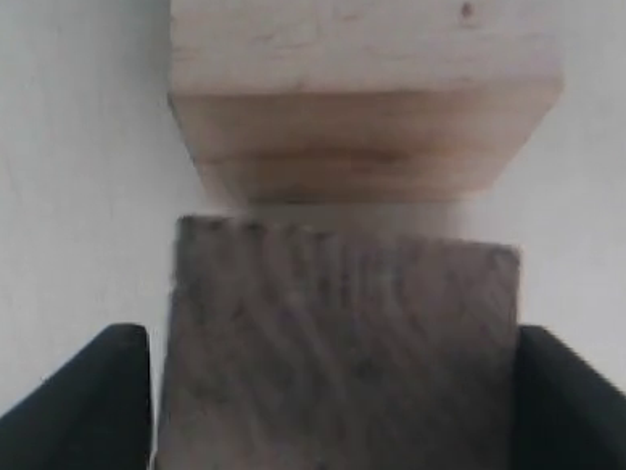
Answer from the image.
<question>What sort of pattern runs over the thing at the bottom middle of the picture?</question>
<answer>Streaks</answer>
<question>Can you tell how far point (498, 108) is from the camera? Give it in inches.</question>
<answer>4.9 inches</answer>
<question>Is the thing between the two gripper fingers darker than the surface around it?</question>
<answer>Yes, it is clearly darker than the surface around it.</answer>
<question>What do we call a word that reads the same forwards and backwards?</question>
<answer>A palindrome</answer>
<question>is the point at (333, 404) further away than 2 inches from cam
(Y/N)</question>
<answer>Y</answer>
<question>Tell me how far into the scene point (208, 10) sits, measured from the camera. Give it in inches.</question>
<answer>4.7 inches</answer>
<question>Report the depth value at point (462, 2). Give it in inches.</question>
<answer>4.7 inches</answer>
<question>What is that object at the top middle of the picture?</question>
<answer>A pale wooden block</answer>
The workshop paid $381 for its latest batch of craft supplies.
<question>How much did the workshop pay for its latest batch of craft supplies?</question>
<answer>It paid $381.</answer>
